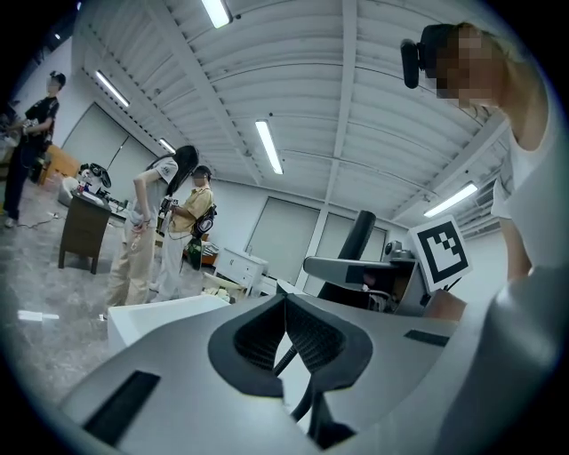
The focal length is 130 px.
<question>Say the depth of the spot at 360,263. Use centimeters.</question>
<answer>approx. 12.8 cm</answer>
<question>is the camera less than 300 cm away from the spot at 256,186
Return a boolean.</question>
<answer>false</answer>
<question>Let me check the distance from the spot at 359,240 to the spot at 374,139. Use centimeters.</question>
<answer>approx. 218.1 cm</answer>
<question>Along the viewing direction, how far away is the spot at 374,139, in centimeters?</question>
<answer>approx. 146.1 cm</answer>
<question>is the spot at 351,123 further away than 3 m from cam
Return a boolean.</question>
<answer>false</answer>
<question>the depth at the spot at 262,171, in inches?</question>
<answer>approx. 134.2 in</answer>
